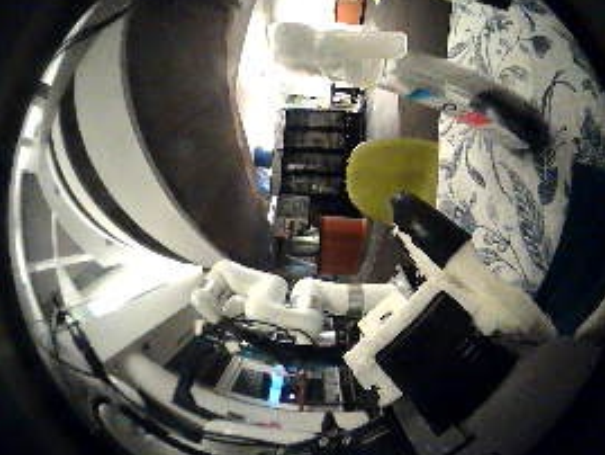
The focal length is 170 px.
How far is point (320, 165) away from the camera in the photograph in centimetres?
345.8

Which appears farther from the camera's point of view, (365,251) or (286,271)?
(286,271)

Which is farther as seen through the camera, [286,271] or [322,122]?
[286,271]

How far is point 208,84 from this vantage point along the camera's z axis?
4.664ft

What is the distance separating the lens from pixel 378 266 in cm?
227.5

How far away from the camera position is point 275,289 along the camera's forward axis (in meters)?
0.438

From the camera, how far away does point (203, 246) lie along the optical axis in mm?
2314

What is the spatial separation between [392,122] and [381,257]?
177.3 cm

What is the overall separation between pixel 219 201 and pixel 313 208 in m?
2.013

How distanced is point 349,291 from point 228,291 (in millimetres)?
364

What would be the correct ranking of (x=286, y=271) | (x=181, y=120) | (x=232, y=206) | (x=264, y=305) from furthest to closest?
(x=286, y=271), (x=232, y=206), (x=181, y=120), (x=264, y=305)

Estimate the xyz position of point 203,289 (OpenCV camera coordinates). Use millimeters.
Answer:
(-285, 178, 443)

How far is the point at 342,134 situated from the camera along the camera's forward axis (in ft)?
10.433

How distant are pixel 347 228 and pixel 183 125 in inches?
99.54

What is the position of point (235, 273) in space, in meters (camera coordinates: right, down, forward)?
(-0.195, 0.133, 0.474)

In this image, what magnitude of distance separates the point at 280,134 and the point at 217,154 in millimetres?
1478

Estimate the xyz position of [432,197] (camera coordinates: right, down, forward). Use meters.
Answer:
(0.605, -0.137, 0.653)

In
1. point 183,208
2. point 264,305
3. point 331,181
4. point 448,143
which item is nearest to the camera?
point 448,143

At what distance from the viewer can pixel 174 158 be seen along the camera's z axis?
55.66 inches

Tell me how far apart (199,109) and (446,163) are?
224.0 centimetres

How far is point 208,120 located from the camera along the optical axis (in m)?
1.682

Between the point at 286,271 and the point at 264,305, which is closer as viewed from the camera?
the point at 264,305

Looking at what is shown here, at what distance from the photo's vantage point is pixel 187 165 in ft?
5.329
